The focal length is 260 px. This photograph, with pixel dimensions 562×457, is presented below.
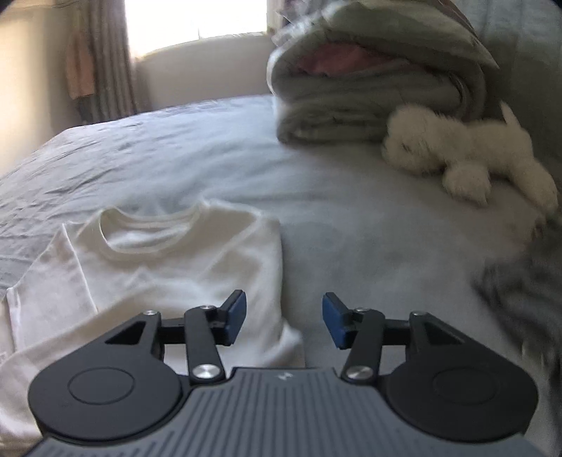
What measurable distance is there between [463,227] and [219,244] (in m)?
0.27

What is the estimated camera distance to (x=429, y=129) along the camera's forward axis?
309 millimetres

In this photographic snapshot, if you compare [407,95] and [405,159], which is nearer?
[405,159]

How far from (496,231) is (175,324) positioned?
0.33 meters

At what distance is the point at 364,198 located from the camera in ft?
0.99

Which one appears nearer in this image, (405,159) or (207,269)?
(207,269)

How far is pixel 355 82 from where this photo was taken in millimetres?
438

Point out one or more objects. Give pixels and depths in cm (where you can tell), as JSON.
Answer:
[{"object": "sheet", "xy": [351, 229], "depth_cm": 25.9}, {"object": "dark striped fabric", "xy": [520, 299]}, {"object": "shirt", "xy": [169, 274], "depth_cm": 21.5}]

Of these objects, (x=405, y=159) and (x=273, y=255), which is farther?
(x=405, y=159)

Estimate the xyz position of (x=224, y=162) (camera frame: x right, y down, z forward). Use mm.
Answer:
(-101, -119, 426)

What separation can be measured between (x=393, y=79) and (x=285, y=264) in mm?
453

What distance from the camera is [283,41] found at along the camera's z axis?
0.72m

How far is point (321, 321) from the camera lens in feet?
0.58

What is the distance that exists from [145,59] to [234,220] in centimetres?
247.2

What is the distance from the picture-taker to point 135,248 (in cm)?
24.1

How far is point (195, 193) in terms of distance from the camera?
345 mm

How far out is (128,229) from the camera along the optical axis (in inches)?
10.65

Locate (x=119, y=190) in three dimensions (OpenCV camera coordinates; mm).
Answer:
(-281, -73, 379)
